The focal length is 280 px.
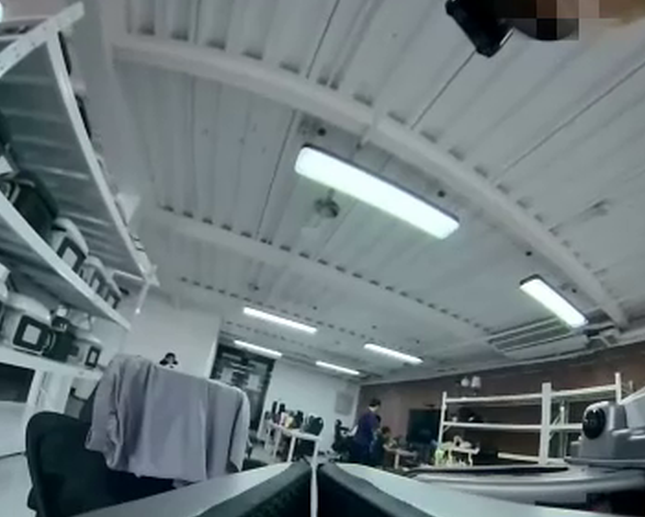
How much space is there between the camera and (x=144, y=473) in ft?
1.007

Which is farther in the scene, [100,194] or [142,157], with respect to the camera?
[142,157]

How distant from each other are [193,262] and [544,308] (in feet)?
15.724

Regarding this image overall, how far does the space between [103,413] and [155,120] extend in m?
2.351

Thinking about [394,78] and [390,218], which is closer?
[394,78]

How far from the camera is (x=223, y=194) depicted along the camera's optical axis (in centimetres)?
266.0

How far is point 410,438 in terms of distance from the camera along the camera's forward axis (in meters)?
4.150

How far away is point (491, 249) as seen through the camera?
247.9 centimetres

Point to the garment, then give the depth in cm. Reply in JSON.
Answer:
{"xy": [166, 422], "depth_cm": 37.0}

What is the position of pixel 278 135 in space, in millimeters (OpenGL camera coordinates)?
(-310, 907, -2023)

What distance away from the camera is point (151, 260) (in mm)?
3914

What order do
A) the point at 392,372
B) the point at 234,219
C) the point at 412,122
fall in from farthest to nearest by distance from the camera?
1. the point at 392,372
2. the point at 234,219
3. the point at 412,122

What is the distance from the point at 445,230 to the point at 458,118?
0.743 m

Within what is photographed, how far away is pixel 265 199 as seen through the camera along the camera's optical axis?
8.654 feet

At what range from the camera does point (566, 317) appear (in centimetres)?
240.0

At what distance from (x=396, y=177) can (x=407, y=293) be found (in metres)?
1.872

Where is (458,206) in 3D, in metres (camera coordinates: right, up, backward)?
(1.096, 0.449, -2.205)

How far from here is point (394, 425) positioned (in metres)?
4.240
